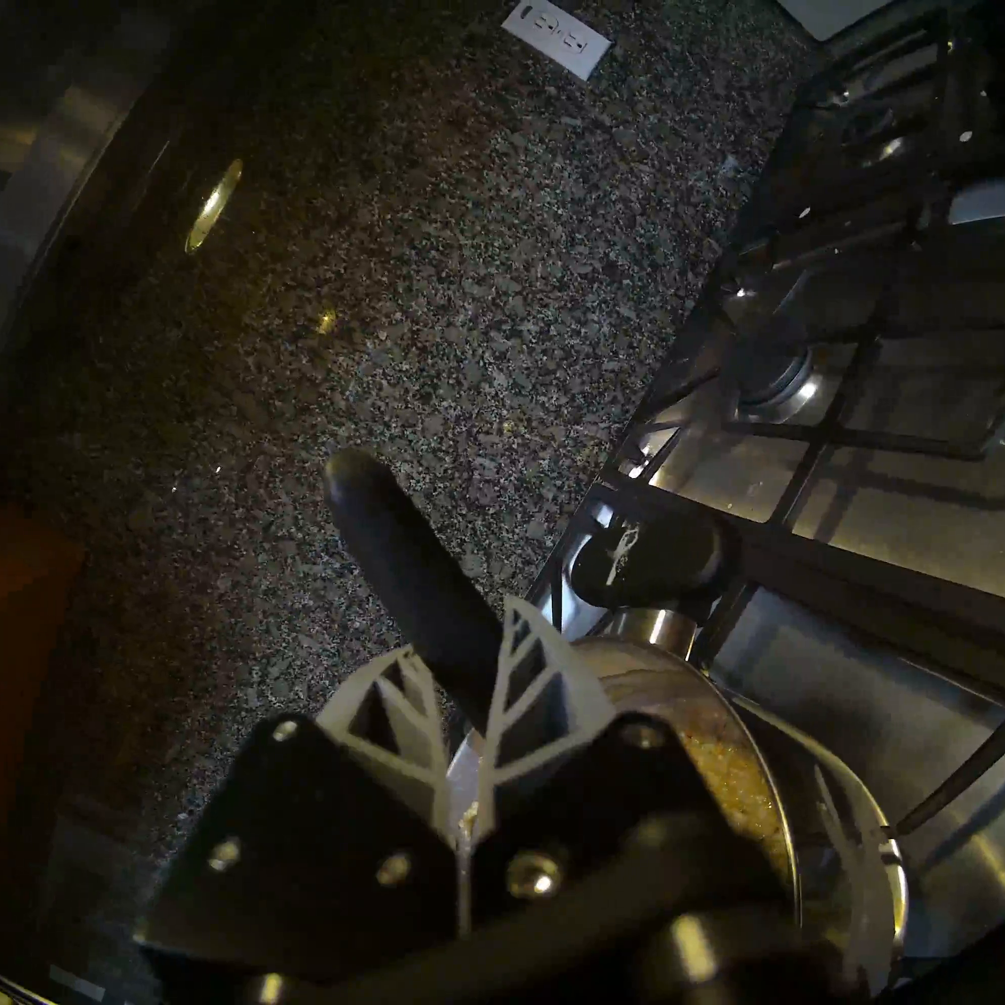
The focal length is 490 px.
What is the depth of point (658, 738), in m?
0.073
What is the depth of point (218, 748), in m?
0.551
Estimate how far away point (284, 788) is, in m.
0.066
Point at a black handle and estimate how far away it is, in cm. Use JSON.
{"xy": [435, 605], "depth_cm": 11.1}
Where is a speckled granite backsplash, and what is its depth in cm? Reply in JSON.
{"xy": [449, 273], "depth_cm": 50.2}
